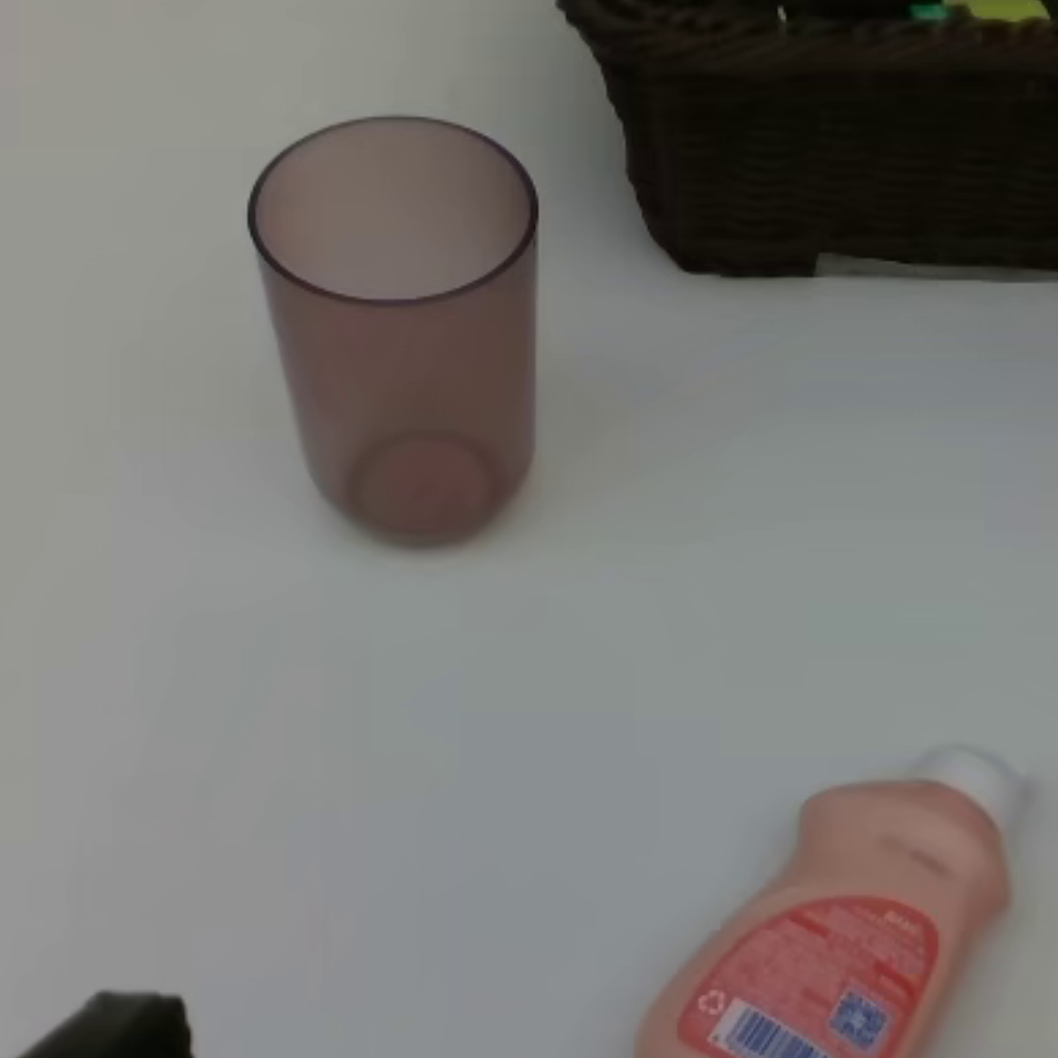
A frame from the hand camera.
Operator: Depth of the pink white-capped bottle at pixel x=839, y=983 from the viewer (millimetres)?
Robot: 362 millimetres
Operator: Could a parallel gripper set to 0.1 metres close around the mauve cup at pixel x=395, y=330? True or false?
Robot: true
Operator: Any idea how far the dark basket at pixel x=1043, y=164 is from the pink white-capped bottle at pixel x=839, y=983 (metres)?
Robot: 0.260 metres
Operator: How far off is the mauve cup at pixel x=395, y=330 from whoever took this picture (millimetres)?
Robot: 385 millimetres
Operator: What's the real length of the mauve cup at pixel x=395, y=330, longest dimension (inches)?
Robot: 4.4 inches
